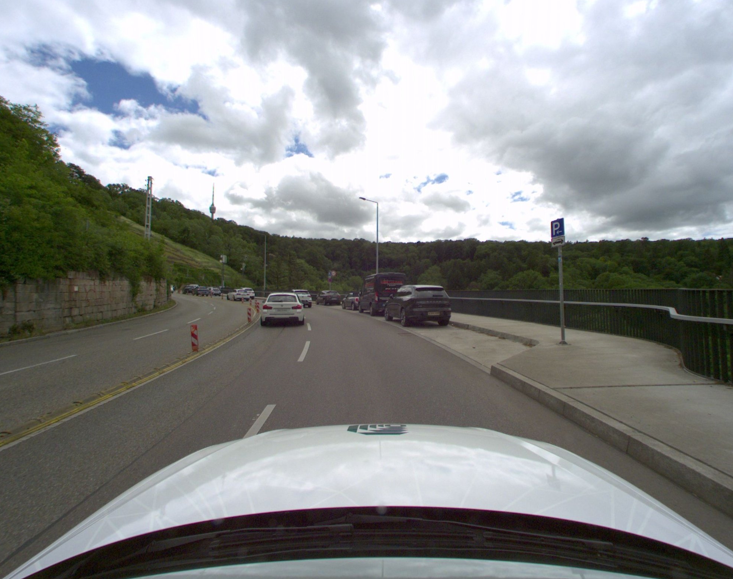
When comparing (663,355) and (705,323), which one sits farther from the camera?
(663,355)

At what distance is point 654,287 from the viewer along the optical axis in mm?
8771

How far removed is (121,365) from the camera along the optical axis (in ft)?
25.8

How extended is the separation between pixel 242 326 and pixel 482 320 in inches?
398

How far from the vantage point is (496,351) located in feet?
28.8

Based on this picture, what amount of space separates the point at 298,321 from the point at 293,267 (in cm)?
5289

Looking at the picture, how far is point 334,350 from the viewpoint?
30.2 ft

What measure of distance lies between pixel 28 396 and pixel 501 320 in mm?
14432

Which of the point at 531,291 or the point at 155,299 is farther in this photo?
the point at 155,299

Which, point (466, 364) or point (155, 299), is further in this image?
point (155, 299)

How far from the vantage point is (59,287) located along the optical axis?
13.8 meters

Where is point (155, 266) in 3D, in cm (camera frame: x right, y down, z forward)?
(-1427, -156, 2457)

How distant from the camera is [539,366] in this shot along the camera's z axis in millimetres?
6185

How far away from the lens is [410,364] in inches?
291

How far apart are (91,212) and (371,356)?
80.6ft

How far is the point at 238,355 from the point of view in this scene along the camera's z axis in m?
8.82

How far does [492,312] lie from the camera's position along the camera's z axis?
17.4 metres

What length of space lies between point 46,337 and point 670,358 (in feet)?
57.2

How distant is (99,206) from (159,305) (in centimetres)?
753

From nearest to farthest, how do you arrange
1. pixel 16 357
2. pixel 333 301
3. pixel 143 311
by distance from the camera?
pixel 16 357
pixel 143 311
pixel 333 301

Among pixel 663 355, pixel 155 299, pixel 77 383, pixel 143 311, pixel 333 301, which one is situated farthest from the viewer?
pixel 333 301

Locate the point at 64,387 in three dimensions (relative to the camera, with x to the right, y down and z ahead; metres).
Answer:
(-5.08, 1.62, 6.16)

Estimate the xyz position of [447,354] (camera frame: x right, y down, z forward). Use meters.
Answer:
(1.93, 1.51, 8.55)
